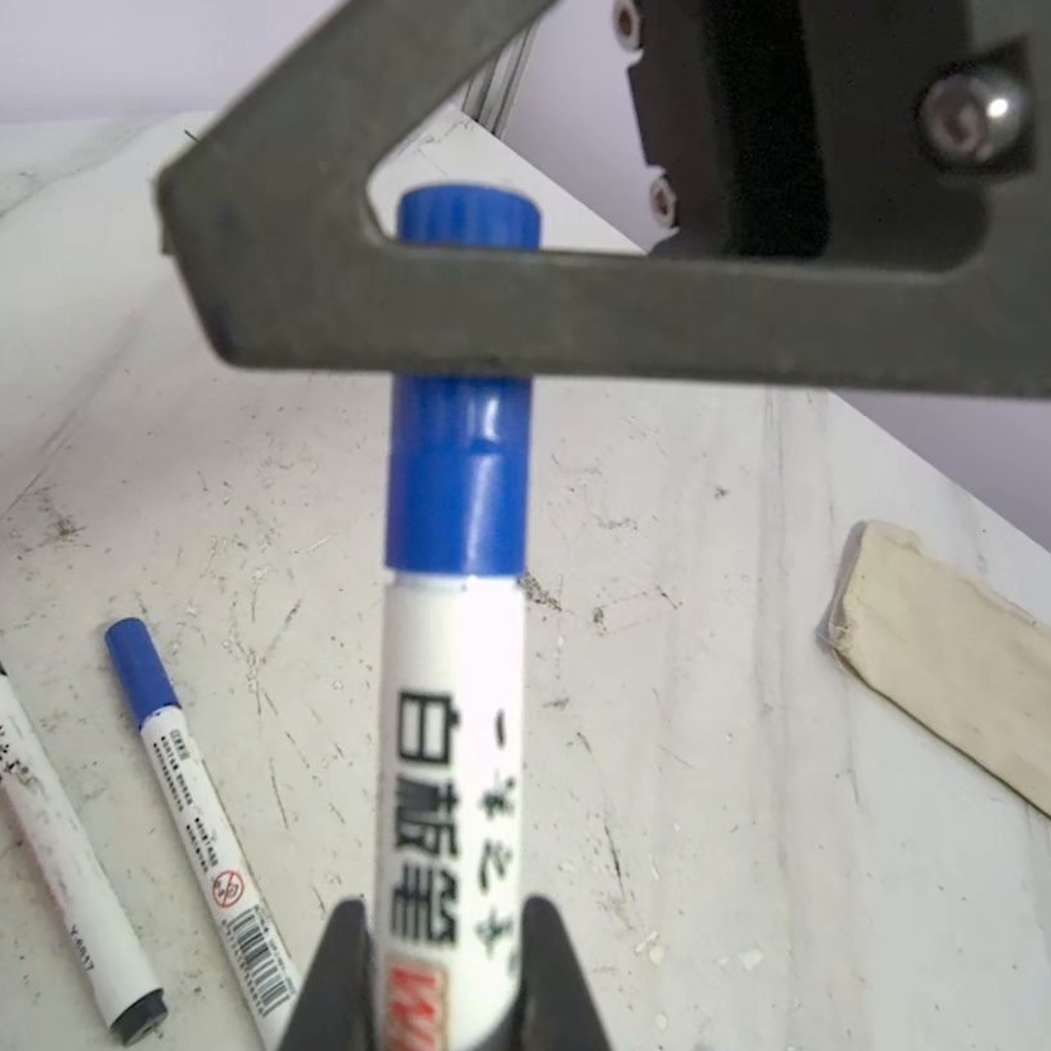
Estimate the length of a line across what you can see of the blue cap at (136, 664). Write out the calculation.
Actual size ≈ 3.1 cm
Edges: (118, 621), (156, 710)
Size in the image = sqrt((156 - 118)^2 + (710 - 621)^2) = 97 px
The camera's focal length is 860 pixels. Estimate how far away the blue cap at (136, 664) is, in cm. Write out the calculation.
Depth = focal length * actual size / size in the image = 860 * 3.1 / 97 = 27.5 cm
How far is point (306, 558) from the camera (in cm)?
34.0
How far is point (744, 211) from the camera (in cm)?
9.9
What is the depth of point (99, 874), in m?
0.227
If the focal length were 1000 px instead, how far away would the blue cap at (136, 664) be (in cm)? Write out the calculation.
Depth = focal length * actual size / size in the image = 1000 * 3.1 / 97 = 32.0 cm
